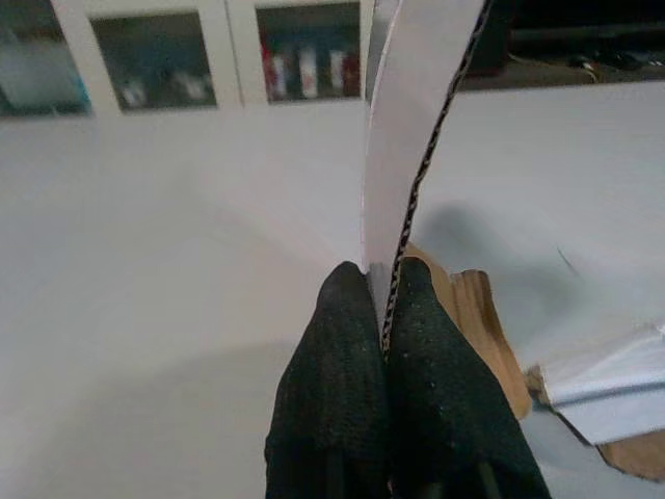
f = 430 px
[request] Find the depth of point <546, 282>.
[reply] Its depth is about 271 mm.
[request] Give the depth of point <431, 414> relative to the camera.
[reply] Its depth is about 58 mm.
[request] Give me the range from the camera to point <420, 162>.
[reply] Maybe 61 mm.
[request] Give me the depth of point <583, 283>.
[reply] Estimated at 270 mm.
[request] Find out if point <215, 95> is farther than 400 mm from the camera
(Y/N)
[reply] Y
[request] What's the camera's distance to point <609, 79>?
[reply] Close to 977 mm.
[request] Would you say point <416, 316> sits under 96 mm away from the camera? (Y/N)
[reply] Y
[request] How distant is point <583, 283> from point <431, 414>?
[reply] My estimate is 259 mm.
